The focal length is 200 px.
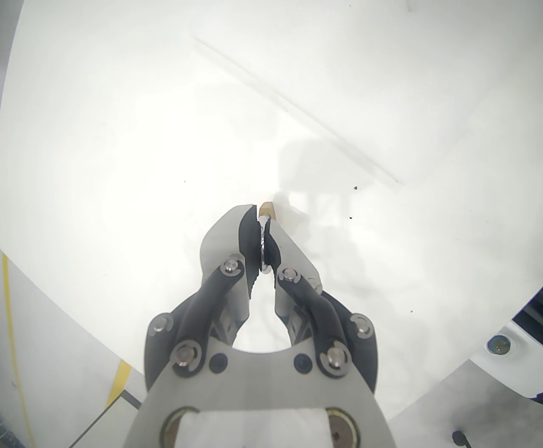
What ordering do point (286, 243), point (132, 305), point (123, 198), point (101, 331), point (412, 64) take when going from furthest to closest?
point (101, 331) > point (132, 305) > point (123, 198) > point (412, 64) > point (286, 243)

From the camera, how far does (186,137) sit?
0.575 feet

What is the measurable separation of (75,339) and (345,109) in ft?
8.394

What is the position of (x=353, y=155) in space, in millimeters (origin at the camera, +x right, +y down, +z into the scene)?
(67, -51, 149)

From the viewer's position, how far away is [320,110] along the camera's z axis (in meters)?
0.146

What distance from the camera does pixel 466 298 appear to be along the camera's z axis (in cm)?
15.3

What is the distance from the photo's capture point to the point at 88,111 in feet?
0.638

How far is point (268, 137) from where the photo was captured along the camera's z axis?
159 millimetres

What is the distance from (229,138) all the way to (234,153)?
1.2 cm

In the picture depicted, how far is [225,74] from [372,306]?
0.743 ft

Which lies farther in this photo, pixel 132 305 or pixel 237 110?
pixel 132 305

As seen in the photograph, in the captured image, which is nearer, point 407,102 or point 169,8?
point 407,102

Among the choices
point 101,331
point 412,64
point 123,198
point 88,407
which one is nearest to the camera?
point 412,64

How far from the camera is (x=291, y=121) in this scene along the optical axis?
152 mm

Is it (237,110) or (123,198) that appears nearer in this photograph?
(237,110)

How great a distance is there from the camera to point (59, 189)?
8.95 inches

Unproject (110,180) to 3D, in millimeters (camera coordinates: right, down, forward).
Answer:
(-160, -45, 206)

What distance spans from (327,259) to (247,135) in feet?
0.398

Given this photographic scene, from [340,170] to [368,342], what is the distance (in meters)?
0.119

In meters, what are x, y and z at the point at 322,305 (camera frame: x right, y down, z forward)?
(0.022, 0.030, 0.075)

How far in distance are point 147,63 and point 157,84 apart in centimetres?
2.1

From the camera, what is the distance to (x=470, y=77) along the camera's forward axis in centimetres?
11.9

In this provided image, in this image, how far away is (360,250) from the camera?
0.164m
